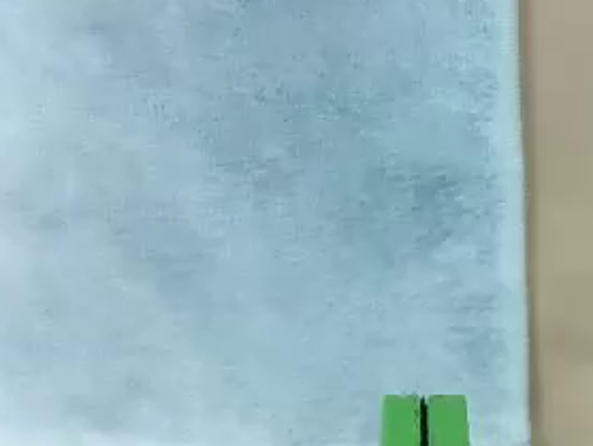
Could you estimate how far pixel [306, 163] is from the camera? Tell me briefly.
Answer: The z-distance from the camera to pixel [306, 163] is 188 mm.
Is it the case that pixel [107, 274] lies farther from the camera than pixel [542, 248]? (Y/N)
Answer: Y
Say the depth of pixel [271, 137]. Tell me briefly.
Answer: From the viewpoint of this photo, pixel [271, 137] is 188 mm away.
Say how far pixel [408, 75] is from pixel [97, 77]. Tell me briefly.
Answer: The 3D distance between pixel [408, 75] and pixel [97, 77] comes to 80 mm.
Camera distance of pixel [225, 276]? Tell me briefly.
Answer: From where the picture was taken, pixel [225, 276] is about 204 mm away.
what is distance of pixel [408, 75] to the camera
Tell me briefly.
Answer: In this image, the depth of pixel [408, 75] is roughly 175 mm.
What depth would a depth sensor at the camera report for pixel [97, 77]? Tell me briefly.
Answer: Measured from the camera, pixel [97, 77] is 195 mm away.
